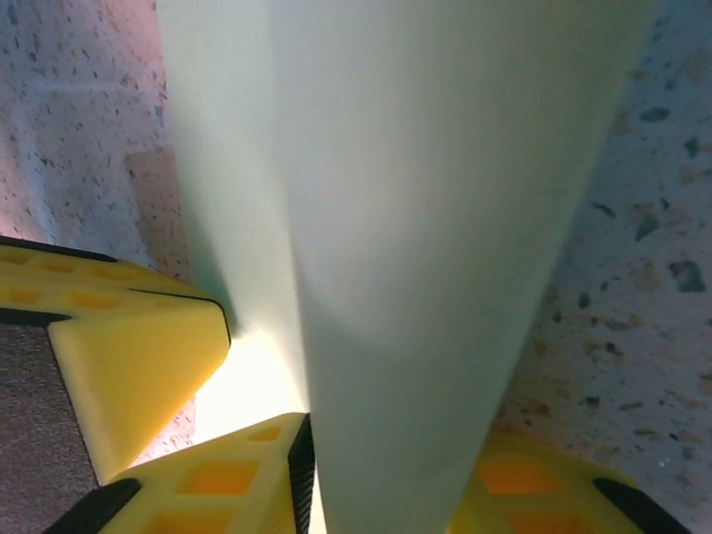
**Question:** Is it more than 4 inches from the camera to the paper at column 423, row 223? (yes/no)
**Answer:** no

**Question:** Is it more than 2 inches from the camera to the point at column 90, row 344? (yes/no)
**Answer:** yes

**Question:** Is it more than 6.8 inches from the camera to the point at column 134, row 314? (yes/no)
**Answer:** no

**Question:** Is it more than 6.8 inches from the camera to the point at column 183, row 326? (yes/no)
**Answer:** no

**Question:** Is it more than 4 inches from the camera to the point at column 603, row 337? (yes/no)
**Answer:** no

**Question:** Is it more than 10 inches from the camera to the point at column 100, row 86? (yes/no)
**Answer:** no

